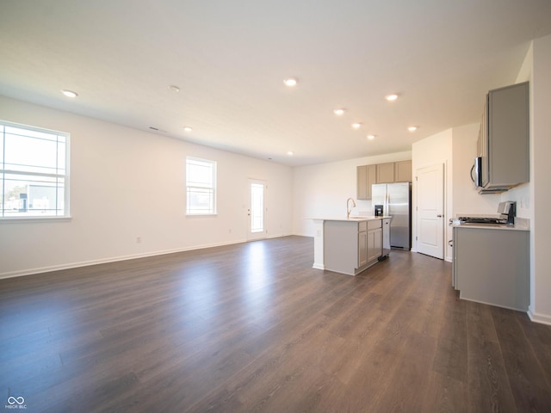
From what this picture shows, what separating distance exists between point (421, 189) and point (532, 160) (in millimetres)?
3443

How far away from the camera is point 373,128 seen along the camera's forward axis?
4824mm

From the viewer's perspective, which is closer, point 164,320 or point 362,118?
point 164,320

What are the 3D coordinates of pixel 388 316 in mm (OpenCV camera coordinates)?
(1210, 1173, 2402)

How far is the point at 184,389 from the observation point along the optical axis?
143cm

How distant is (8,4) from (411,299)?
5031 mm

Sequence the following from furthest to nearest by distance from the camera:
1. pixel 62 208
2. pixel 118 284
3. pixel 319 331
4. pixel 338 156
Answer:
pixel 338 156 > pixel 62 208 > pixel 118 284 > pixel 319 331

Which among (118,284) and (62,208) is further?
(62,208)

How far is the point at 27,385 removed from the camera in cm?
147

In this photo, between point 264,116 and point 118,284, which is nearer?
point 118,284

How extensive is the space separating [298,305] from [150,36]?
3.27 meters

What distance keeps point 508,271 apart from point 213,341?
3278 millimetres

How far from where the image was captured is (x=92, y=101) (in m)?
3.71

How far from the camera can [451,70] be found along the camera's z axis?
2.79 meters

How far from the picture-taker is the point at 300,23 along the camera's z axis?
2088 millimetres

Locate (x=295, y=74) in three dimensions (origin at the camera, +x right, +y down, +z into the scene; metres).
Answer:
(0.26, -1.69, 2.88)

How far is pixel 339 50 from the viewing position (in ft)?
8.00

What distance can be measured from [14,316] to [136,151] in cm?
359

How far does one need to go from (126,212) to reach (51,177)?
1331 millimetres

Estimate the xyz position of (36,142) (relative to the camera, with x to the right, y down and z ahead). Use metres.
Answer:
(-4.20, -1.13, 3.96)

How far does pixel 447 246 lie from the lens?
489 centimetres

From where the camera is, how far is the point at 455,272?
294 cm

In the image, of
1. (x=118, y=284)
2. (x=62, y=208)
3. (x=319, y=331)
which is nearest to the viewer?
(x=319, y=331)
